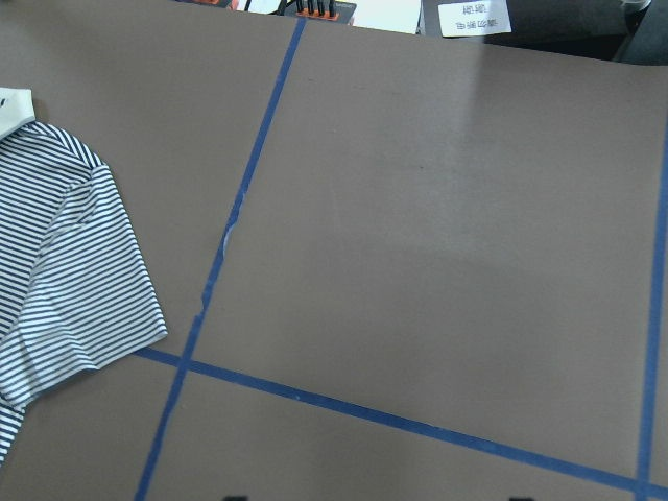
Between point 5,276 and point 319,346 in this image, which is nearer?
point 319,346

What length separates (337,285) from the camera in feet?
1.515

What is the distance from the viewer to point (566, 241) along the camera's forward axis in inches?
17.76

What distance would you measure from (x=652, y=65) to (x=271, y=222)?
0.428m

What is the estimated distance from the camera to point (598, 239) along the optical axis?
1.471 feet

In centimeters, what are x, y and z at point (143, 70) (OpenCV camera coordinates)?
(-22.4, -20.8, 56.3)

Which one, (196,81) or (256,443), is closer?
(256,443)

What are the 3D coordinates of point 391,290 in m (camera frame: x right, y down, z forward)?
(0.053, 0.039, 0.455)

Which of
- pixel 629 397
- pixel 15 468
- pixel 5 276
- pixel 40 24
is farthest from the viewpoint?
pixel 40 24

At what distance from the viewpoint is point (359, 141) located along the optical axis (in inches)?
19.89

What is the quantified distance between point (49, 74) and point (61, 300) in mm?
284

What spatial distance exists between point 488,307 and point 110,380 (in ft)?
1.184

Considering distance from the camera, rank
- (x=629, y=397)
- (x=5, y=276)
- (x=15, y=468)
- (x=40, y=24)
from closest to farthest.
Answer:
(x=629, y=397), (x=15, y=468), (x=5, y=276), (x=40, y=24)

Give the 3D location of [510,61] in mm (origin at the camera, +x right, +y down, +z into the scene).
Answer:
(187, -201, 515)

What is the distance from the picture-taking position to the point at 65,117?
1.822 feet

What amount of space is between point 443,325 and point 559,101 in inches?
10.36

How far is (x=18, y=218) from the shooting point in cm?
51.8

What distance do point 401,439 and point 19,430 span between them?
35.5 cm

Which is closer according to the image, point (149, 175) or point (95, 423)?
point (95, 423)

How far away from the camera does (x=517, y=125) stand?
0.492 meters

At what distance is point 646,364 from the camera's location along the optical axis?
41.2 centimetres

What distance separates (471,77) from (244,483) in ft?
1.495

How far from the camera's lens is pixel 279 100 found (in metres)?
0.531
